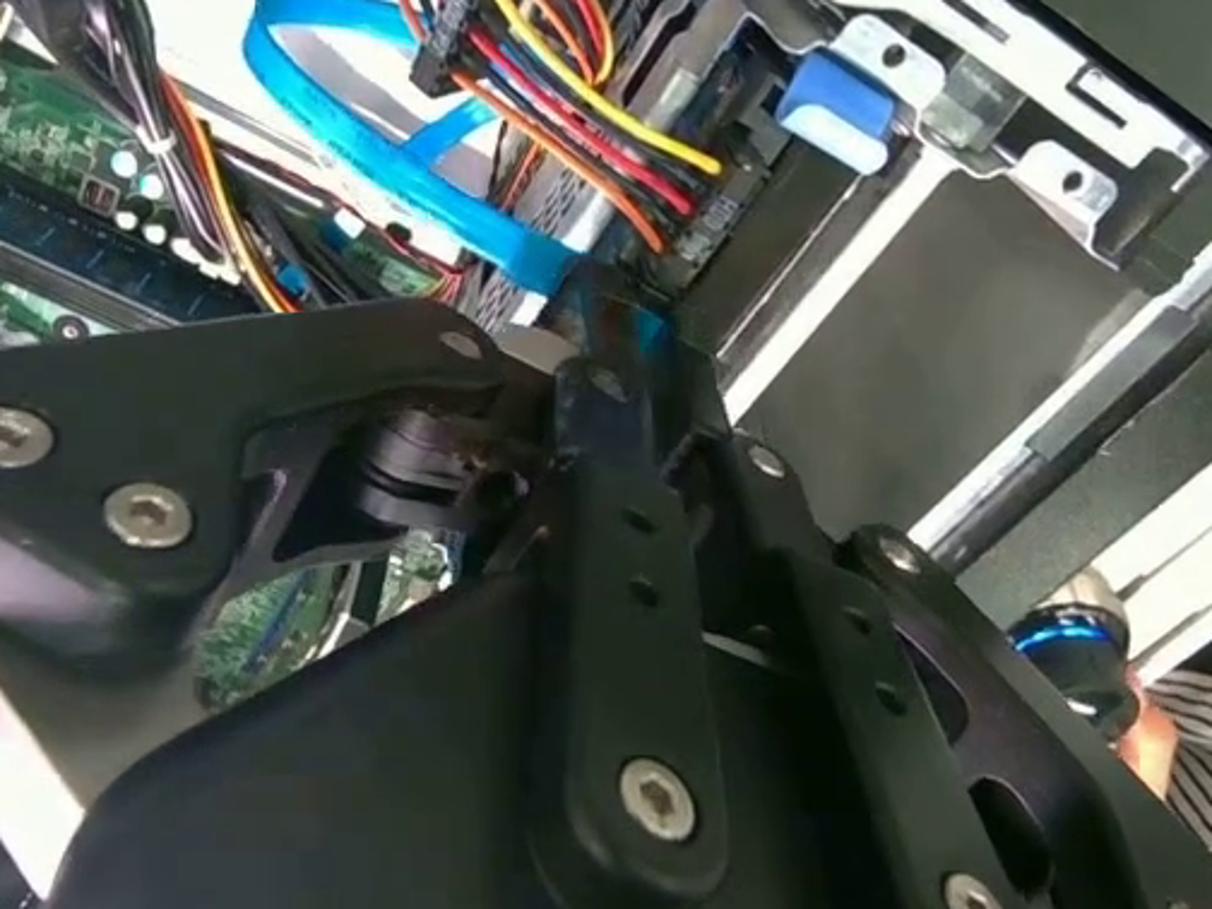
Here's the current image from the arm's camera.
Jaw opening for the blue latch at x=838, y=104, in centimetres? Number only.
1.7
